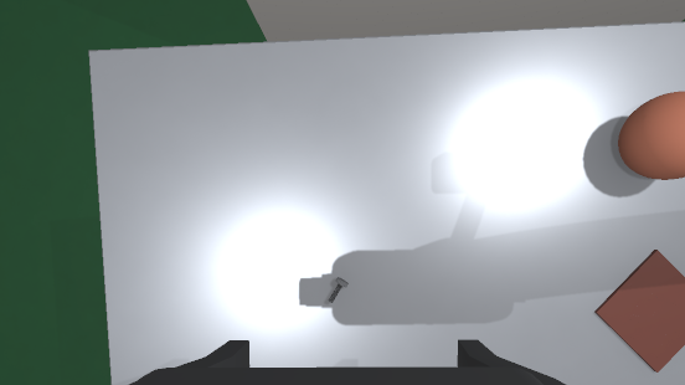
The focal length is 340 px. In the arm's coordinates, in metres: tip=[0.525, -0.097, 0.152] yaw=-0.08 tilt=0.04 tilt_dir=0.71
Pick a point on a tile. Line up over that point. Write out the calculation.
Tile: at (655, 311)
Spot straight below the gripper: (356, 309)
Error right in the picture ≈ 0.224 m
Error up in the picture ≈ -0.002 m
Picture right, in the arm's axes = (cos(yaw), sin(yaw)) = (cos(-0.08), sin(-0.08)) = (0.997, -0.080)
Picture up, in the arm's axes = (-sin(yaw), cos(yaw)) = (0.080, 0.997)
Move = error right × picture right + error up × picture up = 0.224 × (0.997, -0.080) + (-0.002) × (0.080, 0.997) = (0.223, -0.020) m
Goal = tip + move = (0.525, -0.097) + (0.223, -0.020) = (0.748, -0.117) m
Length of the move = √(0.223² + (-0.020)²) = 0.224 m
Lined up before the move (within 0.02 m)? 0.224 ≥ 0.02, so no
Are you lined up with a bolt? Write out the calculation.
Bolt: at (338, 288)
Spot straight below the gripper: (356, 309)
Error right in the picture ≈ -0.013 m
Error up in the picture ≈ 0.017 m
Picture right, in the arm's axes = (cos(yaw), sin(yaw)) = (cos(-0.08), sin(-0.08)) = (0.997, -0.080)
Picture up, in the arm's axes = (-sin(yaw), cos(yaw)) = (0.080, 0.997)
Move = error right × picture right + error up × picture up = -0.013 × (0.997, -0.080) + 0.017 × (0.080, 0.997) = (-0.012, 0.018) m
Goal = tip + move = (0.525, -0.097) + (-0.012, 0.018) = (0.513, -0.079) m
Length of the move = √((-0.012)² + 0.018²) = 0.022 m
Lined up (within 0.02 m)? 0.022 ≥ 0.02, so no
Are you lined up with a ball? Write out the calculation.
Ball: at (675, 135)
Spot straight below the gripper: (356, 309)
Error right in the picture ≈ 0.194 m
Error up in the picture ≈ 0.116 m
Picture right, in the arm's axes = (cos(yaw), sin(yaw)) = (cos(-0.08), sin(-0.08)) = (0.997, -0.080)
Picture up, in the arm's axes = (-sin(yaw), cos(yaw)) = (0.080, 0.997)
Move = error right × picture right + error up × picture up = 0.194 × (0.997, -0.080) + 0.116 × (0.080, 0.997) = (0.203, 0.100) m
Goal = tip + move = (0.525, -0.097) + (0.203, 0.100) = (0.728, 0.003) m
Length of the move = √(0.203² + 0.100²) = 0.226 m
Lined up (within 0.02 m)? 0.226 ≥ 0.02, so no
